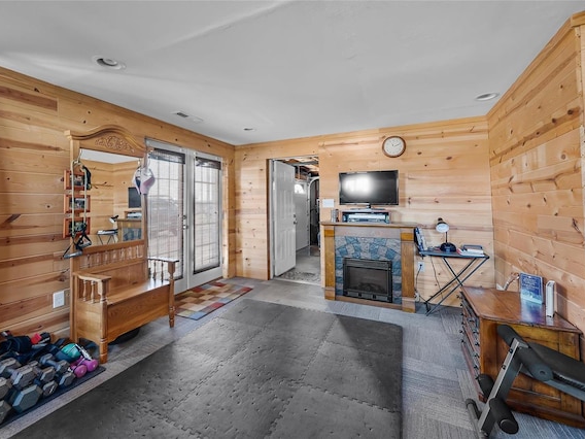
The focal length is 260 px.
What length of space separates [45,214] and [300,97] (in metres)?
2.63

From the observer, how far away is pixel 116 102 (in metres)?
2.78

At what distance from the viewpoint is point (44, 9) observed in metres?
1.44

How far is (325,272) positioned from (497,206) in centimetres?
220

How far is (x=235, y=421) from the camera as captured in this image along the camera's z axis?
1.62 m

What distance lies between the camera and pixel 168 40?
5.74 feet

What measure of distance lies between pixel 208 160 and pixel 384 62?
123 inches

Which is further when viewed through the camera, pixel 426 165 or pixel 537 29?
pixel 426 165

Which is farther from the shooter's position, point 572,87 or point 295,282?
point 295,282

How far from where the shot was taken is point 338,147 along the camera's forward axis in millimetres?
4088

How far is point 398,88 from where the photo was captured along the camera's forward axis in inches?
101

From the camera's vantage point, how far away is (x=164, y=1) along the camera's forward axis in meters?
1.41

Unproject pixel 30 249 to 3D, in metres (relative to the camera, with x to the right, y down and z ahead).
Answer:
(-2.26, 0.26, 2.19)

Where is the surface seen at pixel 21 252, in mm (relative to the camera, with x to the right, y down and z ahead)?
(-2280, 281, 2133)

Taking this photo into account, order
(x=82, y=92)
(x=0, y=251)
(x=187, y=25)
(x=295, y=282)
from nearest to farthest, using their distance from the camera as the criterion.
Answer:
(x=187, y=25) < (x=0, y=251) < (x=82, y=92) < (x=295, y=282)

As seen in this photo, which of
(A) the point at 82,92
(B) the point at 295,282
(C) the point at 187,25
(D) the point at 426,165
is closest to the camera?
(C) the point at 187,25

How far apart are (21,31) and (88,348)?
8.26 ft

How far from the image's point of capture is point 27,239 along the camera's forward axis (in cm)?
217

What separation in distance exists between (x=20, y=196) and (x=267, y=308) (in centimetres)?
268

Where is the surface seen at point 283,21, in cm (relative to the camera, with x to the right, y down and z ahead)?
(-6, -120, 159)

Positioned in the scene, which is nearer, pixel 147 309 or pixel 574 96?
pixel 574 96

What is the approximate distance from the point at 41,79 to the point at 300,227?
617cm

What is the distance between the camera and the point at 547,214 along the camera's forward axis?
6.41ft
